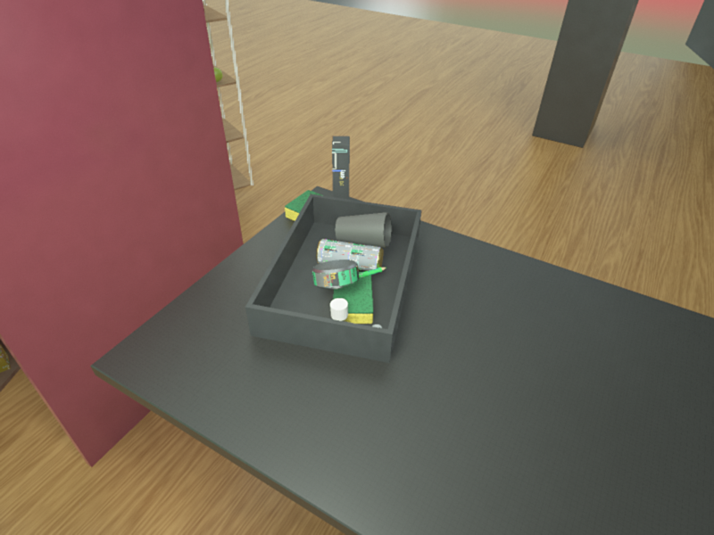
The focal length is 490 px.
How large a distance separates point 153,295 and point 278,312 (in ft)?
2.23

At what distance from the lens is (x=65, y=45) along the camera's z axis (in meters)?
0.93

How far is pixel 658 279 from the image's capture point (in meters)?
2.04

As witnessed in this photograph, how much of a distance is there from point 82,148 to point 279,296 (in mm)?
531

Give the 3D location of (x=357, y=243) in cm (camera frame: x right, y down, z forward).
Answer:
(0.1, -5.0, 102.2)

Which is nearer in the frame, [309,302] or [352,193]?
[309,302]

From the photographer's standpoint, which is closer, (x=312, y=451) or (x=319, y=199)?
(x=312, y=451)

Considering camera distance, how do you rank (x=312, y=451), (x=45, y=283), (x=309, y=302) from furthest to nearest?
(x=45, y=283) > (x=309, y=302) > (x=312, y=451)

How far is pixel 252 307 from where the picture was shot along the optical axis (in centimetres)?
84.8

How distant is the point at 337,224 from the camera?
1011 mm

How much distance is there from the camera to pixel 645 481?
70.2 centimetres

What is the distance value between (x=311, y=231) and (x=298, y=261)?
4.45 inches

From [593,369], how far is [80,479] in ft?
4.43

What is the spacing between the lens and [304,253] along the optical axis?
3.534 feet

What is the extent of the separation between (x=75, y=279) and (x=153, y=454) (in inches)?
23.40

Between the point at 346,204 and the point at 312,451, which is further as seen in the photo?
the point at 346,204

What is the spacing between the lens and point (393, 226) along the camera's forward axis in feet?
3.69

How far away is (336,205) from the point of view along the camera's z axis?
1122 mm

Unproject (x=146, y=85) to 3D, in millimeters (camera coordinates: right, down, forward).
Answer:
(-481, -417, 1114)

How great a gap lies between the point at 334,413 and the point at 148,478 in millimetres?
877

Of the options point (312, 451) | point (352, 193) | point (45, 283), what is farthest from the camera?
point (352, 193)

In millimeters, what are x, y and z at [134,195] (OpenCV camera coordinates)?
(-544, -175, 1189)

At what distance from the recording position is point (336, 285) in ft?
2.85
